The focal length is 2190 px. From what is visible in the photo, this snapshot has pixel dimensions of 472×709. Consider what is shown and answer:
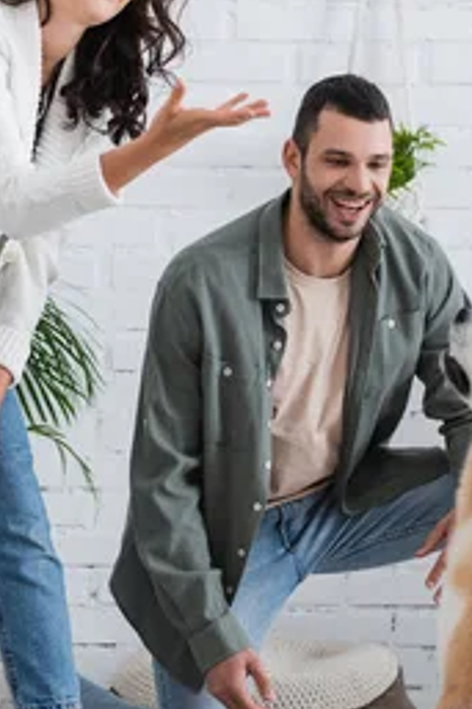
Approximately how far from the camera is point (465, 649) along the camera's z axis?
7.96ft

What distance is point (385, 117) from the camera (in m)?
2.94

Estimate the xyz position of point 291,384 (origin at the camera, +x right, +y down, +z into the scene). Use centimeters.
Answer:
(8, 4, 308)

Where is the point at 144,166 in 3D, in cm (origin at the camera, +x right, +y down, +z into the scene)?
(-10, -21, 248)

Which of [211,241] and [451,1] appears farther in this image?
[451,1]

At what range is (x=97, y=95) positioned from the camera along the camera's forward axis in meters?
2.95

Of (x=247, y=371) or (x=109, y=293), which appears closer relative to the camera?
(x=247, y=371)

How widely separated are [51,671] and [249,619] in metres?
0.35

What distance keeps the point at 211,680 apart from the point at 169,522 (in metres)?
0.23

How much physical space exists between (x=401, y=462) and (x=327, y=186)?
446 mm

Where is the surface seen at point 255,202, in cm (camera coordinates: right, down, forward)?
(4, -30, 430)

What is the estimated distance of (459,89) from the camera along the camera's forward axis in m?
4.31

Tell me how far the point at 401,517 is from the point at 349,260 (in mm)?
377

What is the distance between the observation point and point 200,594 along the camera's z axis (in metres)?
2.84

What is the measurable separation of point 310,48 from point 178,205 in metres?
0.40

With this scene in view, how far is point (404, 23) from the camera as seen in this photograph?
4296 mm

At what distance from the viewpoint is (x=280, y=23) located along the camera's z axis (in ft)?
14.1

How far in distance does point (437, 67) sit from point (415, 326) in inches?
51.7

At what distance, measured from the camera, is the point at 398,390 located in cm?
312

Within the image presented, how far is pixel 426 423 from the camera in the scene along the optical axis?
4.25m

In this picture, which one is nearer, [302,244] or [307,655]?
[302,244]
